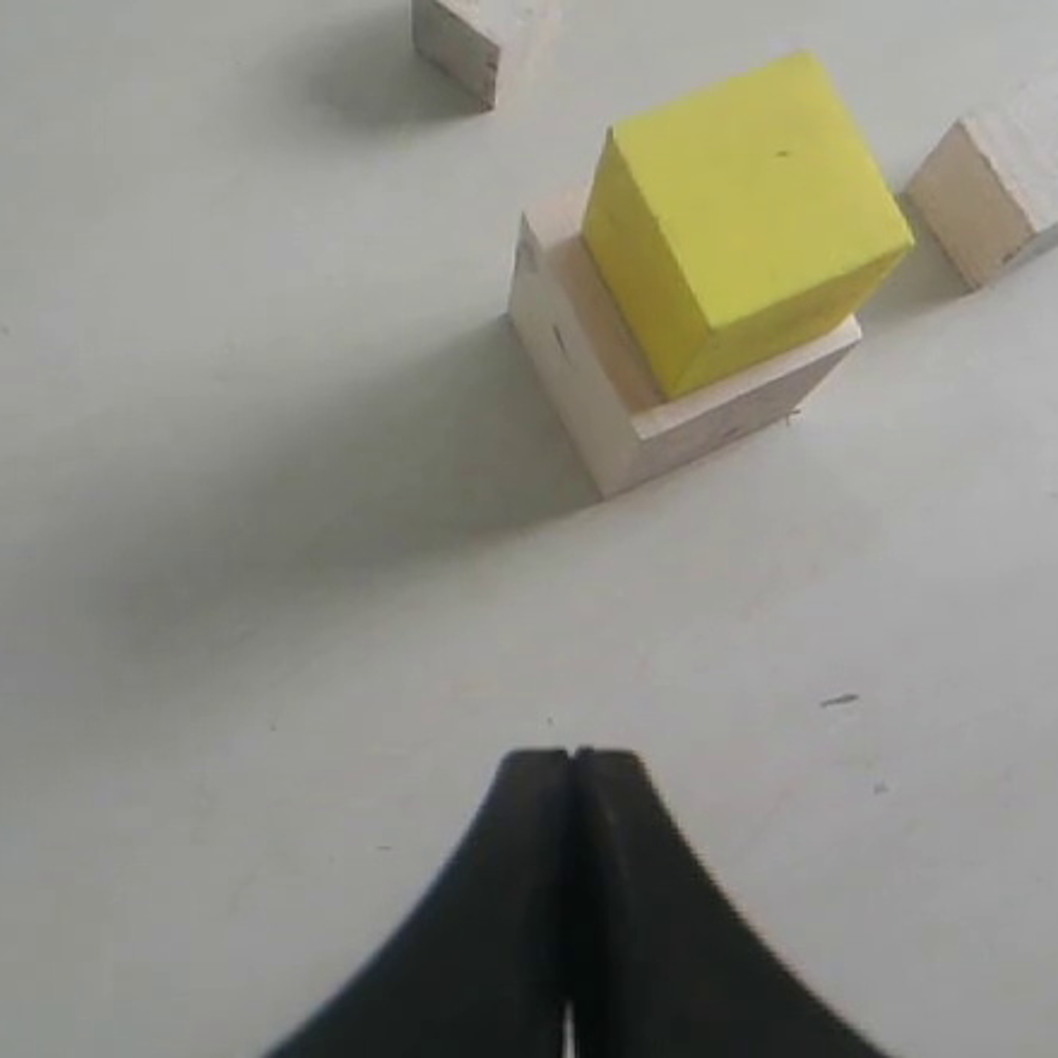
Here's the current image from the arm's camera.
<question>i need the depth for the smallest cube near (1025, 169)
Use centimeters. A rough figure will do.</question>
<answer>about 41 centimeters</answer>
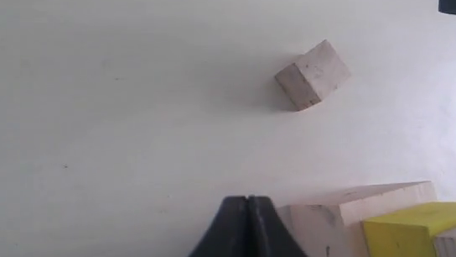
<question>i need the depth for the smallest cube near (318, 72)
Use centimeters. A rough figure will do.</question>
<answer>about 33 centimeters</answer>
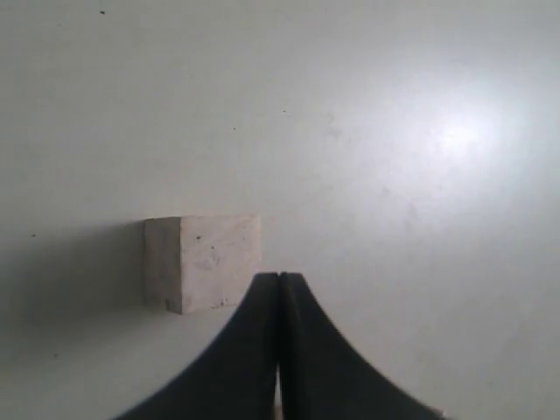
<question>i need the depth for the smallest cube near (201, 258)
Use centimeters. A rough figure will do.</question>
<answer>about 18 centimeters</answer>
